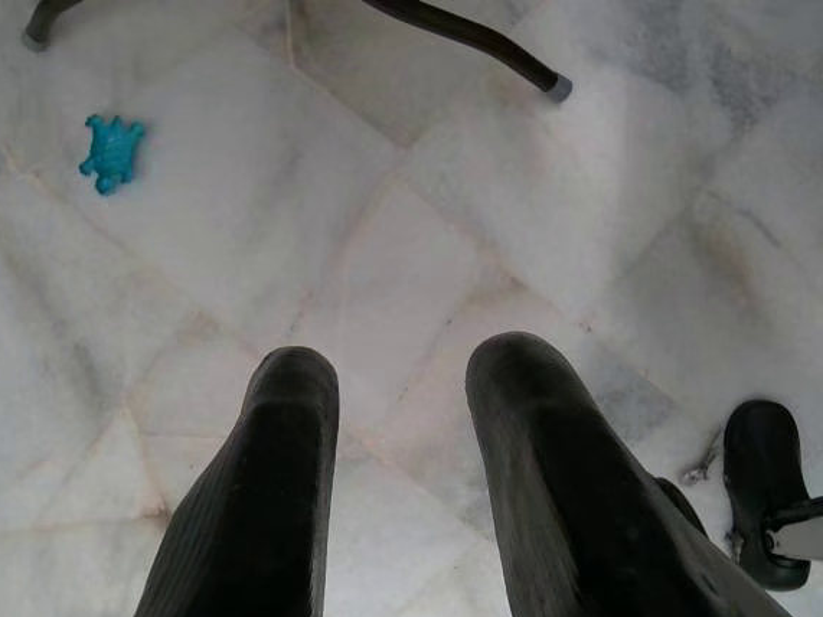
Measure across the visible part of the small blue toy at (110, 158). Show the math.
Physical span ≈ 9.5 cm
Endpoints: (105, 194), (117, 116)
Span in the image = √((117 - 105)² + (194 - 116)²) = 79 px
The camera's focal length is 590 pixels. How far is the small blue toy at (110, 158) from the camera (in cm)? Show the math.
Distance from the camera = focal length × physical span / span in the image = 590 × 9.5 / 79 = 70.9 cm
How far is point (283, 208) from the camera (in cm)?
68.2
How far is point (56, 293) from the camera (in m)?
0.706
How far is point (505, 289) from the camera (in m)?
0.657
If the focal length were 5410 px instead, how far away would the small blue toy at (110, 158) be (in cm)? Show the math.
Distance from the camera = focal length × physical span / span in the image = 5410 × 9.5 / 79 = 650.6 cm
